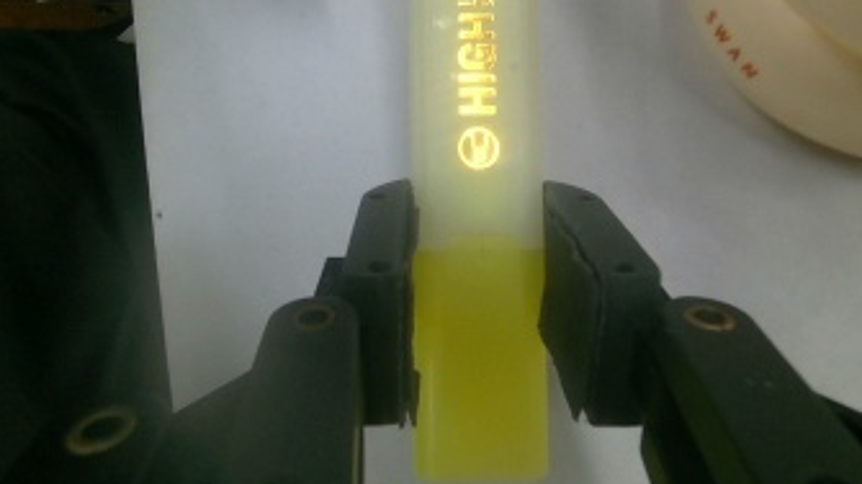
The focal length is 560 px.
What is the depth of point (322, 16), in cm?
16.2
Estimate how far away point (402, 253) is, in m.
0.07
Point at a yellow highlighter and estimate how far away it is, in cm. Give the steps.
Location: (477, 266)
Endpoints: (416, 183), (539, 180)
Size in the image = sqrt((539 - 416)^2 + (183 - 180)^2) = 123 px
Physical size ≈ 1.9 cm
Distance from the camera = focal length * physical size / size in the image = 560 * 1.9 / 123 = 8.7 cm
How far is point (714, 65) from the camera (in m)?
0.14
